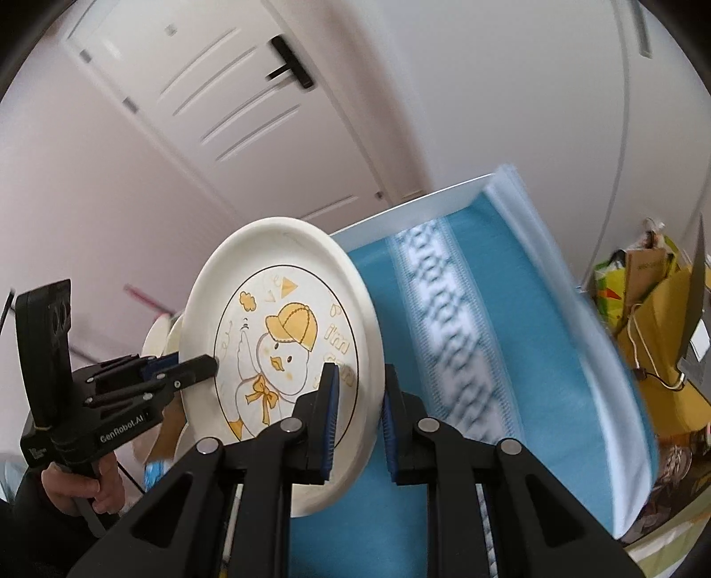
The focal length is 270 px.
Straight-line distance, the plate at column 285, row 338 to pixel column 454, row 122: 35.9 centimeters.
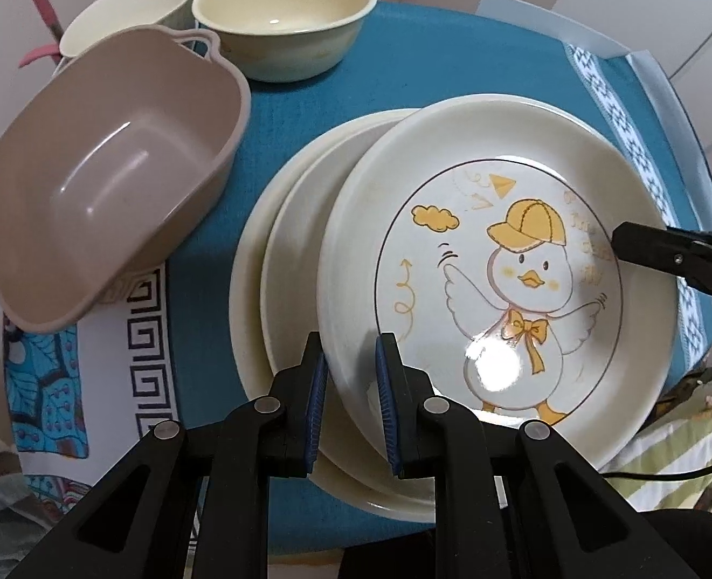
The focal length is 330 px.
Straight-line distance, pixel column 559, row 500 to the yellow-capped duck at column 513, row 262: 12.1 centimeters.
